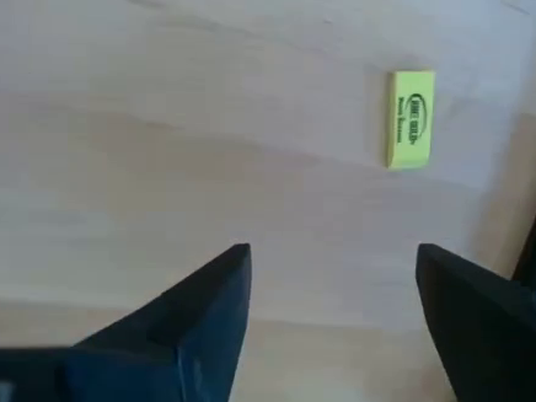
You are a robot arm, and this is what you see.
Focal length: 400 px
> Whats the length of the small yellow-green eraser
Looks like 0.049 m.
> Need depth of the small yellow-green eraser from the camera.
Roughly 0.202 m.
